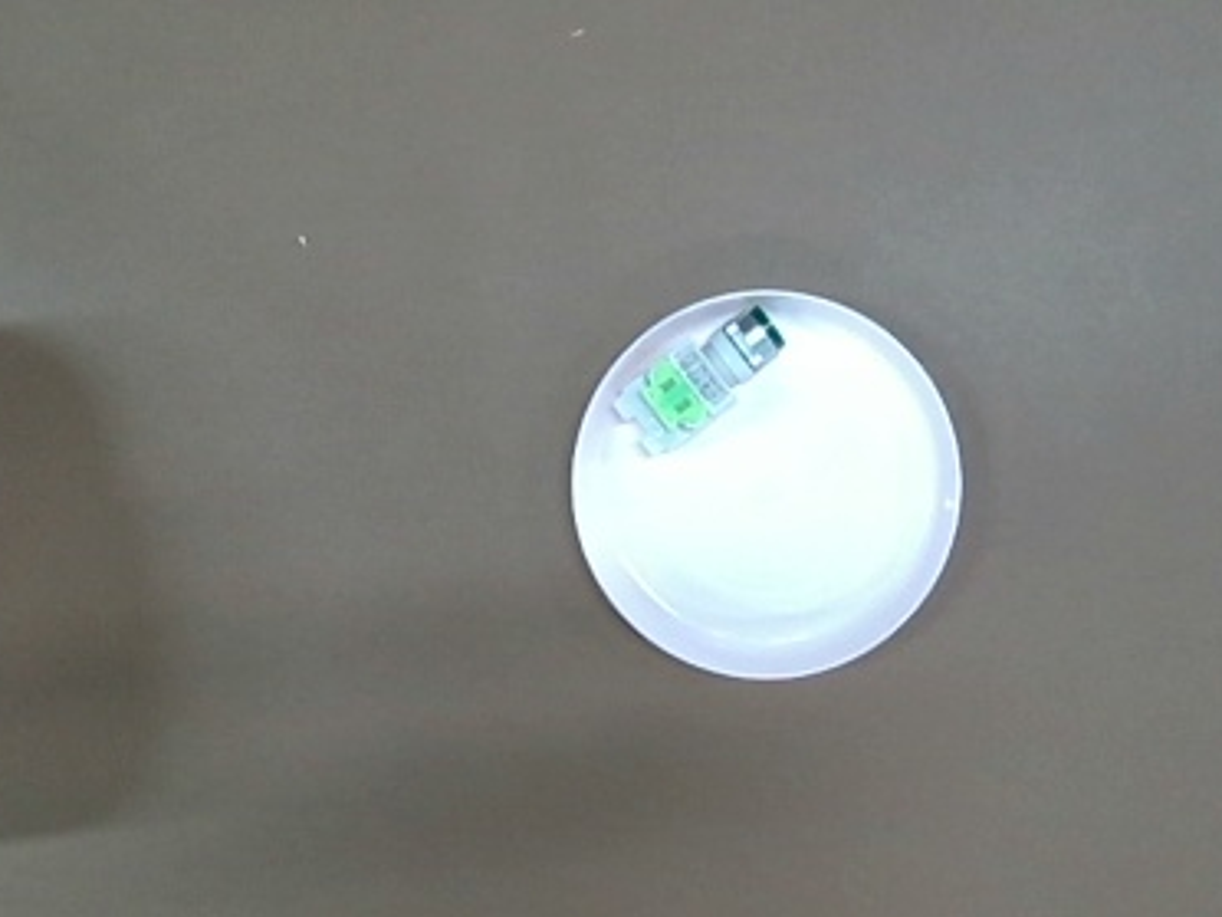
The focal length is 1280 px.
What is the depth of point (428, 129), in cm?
61.5
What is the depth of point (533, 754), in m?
0.635
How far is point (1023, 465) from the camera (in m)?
0.616
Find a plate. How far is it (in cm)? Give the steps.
Position in the image: (773, 547)
Endpoints: (767, 290), (767, 678)
Apparent size = 678 - 290 = 388 px
True size ≈ 18.5 cm
Distance = focal length * true size / apparent size = 1280 * 18.5 / 388 = 61.0 cm
